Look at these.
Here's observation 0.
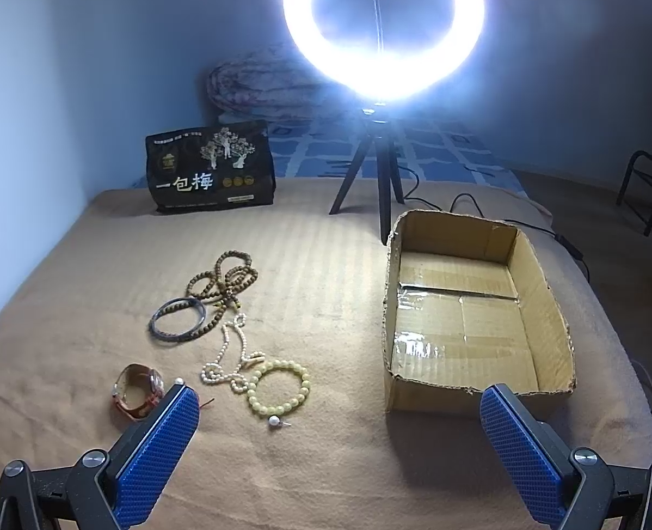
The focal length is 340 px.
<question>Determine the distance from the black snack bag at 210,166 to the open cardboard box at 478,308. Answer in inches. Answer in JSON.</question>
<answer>{"value_in": 19.0}</answer>
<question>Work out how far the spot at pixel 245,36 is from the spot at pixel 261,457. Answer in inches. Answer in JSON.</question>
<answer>{"value_in": 59.5}</answer>
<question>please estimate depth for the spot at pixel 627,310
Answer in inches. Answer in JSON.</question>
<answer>{"value_in": 29.7}</answer>
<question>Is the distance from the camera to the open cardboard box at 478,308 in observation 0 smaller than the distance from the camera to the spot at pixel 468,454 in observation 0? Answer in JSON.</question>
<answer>{"value": false}</answer>
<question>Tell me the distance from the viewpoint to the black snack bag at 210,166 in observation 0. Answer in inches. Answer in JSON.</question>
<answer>{"value_in": 21.7}</answer>
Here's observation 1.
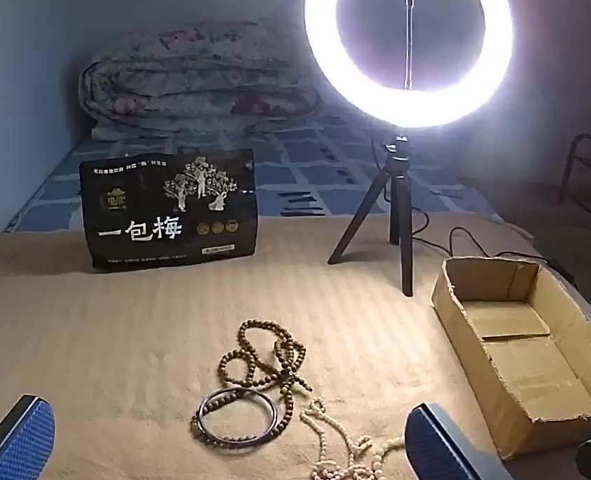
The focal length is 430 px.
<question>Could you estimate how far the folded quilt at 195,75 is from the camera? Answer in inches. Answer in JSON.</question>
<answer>{"value_in": 44.8}</answer>
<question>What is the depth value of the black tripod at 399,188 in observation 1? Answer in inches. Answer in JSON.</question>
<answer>{"value_in": 21.9}</answer>
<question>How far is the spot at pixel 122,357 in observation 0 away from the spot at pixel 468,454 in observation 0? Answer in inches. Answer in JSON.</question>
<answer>{"value_in": 14.7}</answer>
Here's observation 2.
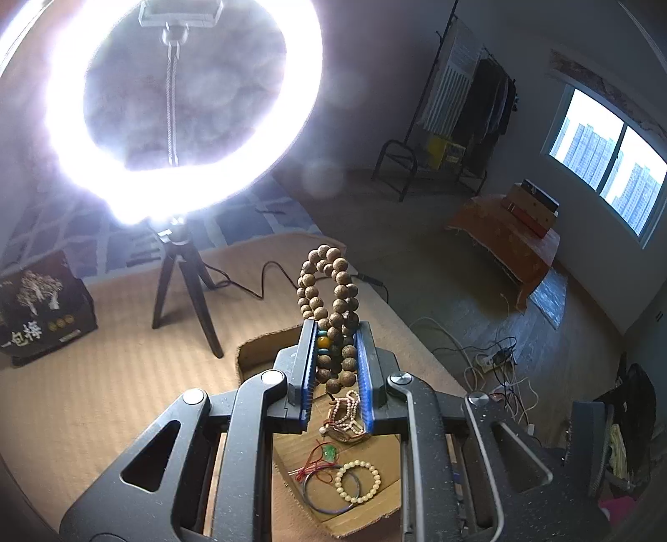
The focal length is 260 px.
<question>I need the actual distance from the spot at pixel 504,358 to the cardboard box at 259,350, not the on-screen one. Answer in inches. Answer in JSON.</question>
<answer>{"value_in": 35.6}</answer>
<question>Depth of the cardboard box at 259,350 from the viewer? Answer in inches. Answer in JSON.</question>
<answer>{"value_in": 12.3}</answer>
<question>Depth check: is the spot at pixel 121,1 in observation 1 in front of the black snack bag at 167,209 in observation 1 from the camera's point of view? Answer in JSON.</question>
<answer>{"value": false}</answer>
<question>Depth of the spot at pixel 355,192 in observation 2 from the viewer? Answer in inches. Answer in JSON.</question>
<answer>{"value_in": 65.9}</answer>
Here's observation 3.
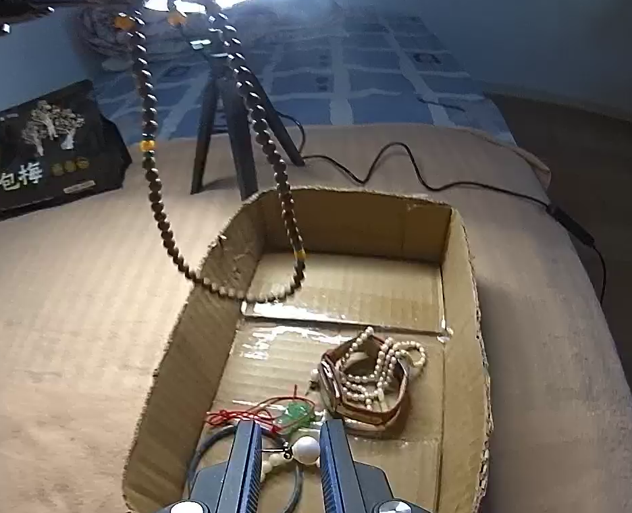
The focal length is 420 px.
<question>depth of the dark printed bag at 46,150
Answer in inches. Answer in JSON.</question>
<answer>{"value_in": 17.7}</answer>
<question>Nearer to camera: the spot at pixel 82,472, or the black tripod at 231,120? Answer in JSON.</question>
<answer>{"value": "spot at pixel 82,472"}</answer>
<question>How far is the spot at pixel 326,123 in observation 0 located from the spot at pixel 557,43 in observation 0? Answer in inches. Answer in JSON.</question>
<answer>{"value_in": 54.6}</answer>
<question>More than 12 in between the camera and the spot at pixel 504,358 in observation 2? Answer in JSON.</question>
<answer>{"value": true}</answer>
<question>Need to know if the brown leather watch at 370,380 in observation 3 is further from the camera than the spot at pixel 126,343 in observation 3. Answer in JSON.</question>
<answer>{"value": false}</answer>
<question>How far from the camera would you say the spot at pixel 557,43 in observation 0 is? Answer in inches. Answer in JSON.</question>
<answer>{"value_in": 45.3}</answer>
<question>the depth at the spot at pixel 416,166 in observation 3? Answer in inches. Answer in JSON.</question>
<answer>{"value_in": 18.5}</answer>
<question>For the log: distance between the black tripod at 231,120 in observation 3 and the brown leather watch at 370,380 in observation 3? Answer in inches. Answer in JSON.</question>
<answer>{"value_in": 10.2}</answer>
